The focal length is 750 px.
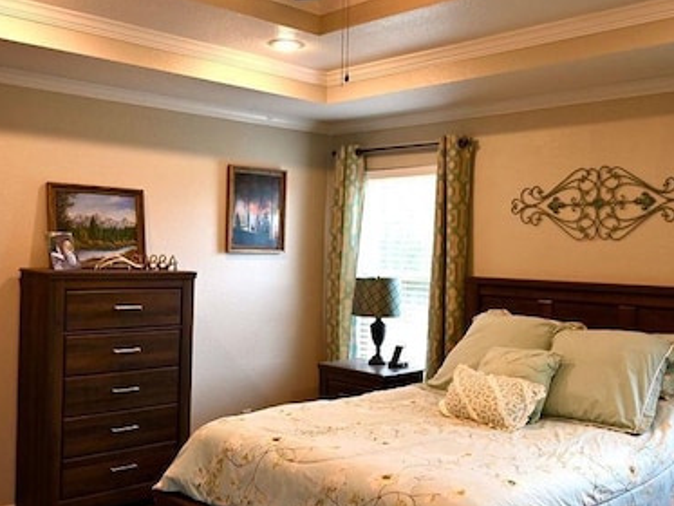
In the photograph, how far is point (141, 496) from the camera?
13.9 feet

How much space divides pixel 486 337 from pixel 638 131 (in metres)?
1.35

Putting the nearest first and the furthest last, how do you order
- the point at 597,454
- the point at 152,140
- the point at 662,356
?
the point at 597,454, the point at 662,356, the point at 152,140

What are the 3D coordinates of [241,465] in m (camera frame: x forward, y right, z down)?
(2.87, -0.36, 0.81)

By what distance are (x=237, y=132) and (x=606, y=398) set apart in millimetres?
3002

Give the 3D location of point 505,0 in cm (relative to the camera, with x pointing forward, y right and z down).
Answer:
(320, 72, -108)

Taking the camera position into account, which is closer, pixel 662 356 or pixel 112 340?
pixel 662 356

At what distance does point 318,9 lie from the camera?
12.3 feet

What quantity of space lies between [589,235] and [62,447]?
302 cm

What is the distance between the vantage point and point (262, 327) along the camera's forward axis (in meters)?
5.24

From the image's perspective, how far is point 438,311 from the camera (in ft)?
15.2

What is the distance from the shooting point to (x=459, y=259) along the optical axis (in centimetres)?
461

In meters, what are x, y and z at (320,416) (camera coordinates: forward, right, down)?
(3.27, -0.07, 0.71)

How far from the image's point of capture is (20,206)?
414cm

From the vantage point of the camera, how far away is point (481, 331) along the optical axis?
389 centimetres

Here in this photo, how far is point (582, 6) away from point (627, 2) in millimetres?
187

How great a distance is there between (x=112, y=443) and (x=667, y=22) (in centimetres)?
345

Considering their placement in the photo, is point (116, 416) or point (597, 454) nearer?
point (597, 454)

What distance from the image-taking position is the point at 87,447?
401cm

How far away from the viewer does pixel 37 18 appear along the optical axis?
3534 mm

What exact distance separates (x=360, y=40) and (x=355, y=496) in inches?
94.6

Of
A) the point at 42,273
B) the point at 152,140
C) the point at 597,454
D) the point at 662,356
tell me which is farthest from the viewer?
the point at 152,140

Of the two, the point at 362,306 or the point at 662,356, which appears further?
the point at 362,306
